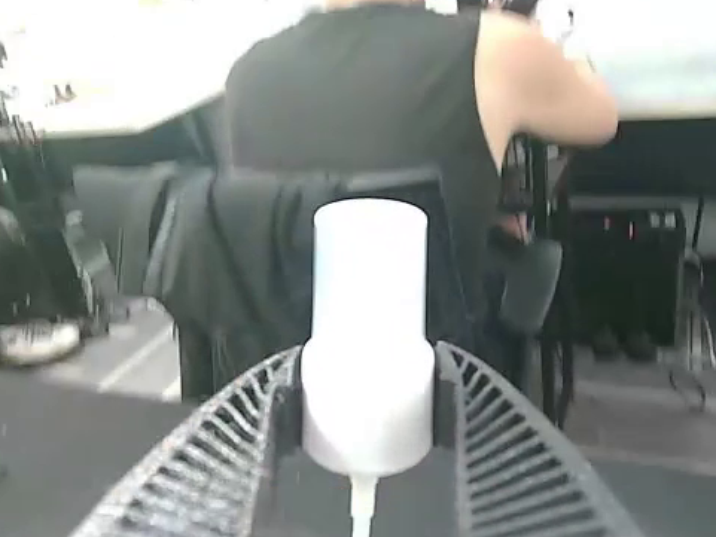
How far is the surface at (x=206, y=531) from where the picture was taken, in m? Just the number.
0.086
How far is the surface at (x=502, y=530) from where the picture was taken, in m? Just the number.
0.088
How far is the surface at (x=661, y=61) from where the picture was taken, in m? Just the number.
1.273
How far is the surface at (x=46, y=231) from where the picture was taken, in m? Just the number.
1.784
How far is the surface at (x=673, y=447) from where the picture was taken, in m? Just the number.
1.161
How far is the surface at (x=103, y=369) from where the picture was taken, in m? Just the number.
1.751
